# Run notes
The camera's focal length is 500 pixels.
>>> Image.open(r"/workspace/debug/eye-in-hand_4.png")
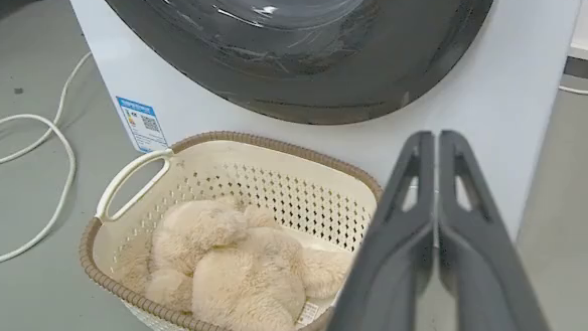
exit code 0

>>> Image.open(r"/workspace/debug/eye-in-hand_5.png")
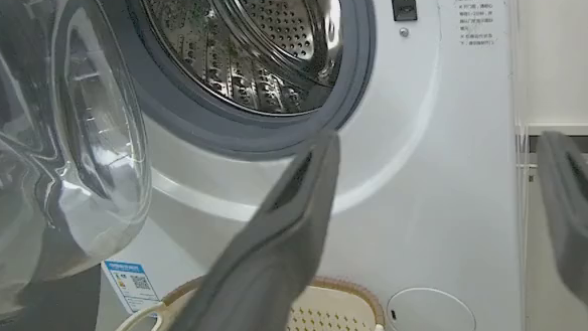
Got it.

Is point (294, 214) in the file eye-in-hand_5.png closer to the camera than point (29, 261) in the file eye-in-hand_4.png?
Yes
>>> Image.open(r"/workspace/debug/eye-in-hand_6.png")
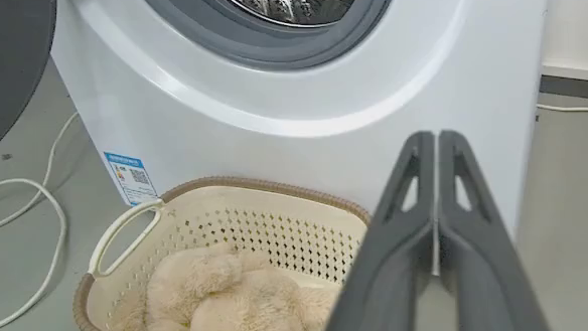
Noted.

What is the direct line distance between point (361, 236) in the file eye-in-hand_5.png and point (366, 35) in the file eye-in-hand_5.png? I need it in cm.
24
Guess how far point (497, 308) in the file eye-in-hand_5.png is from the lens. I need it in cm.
57
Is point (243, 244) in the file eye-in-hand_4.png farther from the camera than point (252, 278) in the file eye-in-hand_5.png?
Yes
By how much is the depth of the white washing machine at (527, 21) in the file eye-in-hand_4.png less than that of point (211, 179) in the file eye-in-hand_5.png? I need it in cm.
29
